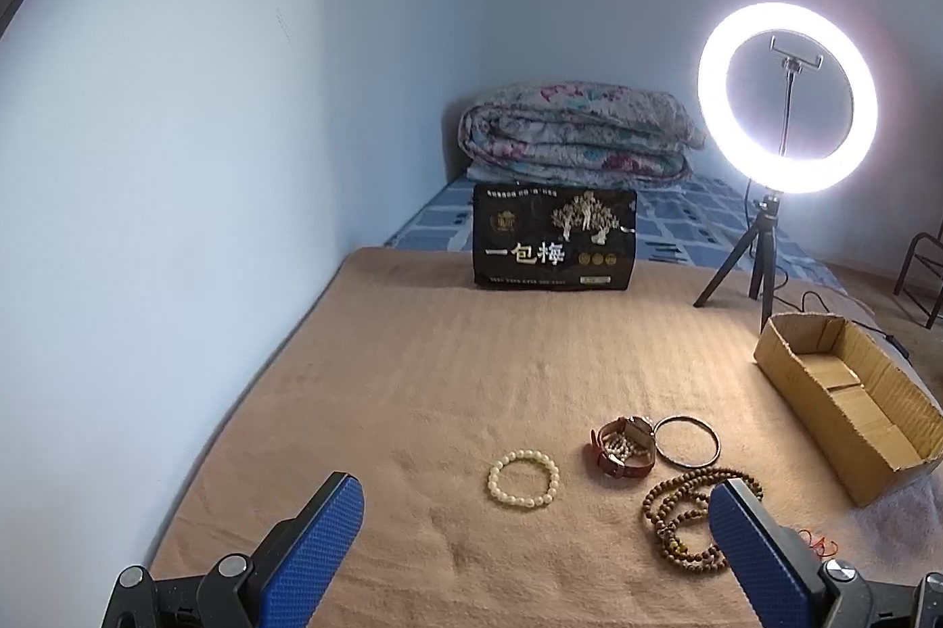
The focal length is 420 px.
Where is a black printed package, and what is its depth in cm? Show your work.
Pixel: (535, 237)
Edge pixels: (553, 289), (555, 187)
Size in the image = √((555 - 553)² + (289 - 187)²) = 102 px
True size ≈ 14.8 cm
Depth = focal length · true size / size in the image = 420 · 14.8 / 102 = 60.9 cm
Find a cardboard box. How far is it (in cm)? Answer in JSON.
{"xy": [881, 432], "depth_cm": 36.8}
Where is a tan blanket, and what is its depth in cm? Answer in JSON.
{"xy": [471, 624], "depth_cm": 24.2}
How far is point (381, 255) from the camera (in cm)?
67.0
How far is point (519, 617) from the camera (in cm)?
24.9
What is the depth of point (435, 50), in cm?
87.6
